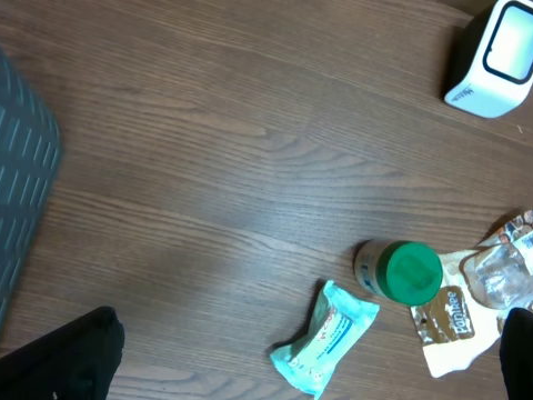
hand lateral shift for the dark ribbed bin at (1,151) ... Left by 20.9cm
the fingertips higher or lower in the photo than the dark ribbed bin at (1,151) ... Lower
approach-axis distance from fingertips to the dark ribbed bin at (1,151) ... 17.0cm
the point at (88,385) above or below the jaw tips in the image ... Below
